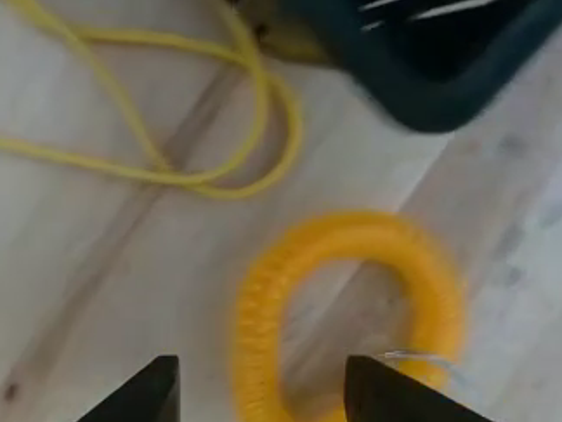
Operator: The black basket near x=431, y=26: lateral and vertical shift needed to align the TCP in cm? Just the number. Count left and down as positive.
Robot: [-1.4, -6.0]
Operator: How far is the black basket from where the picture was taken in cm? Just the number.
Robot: 5.9
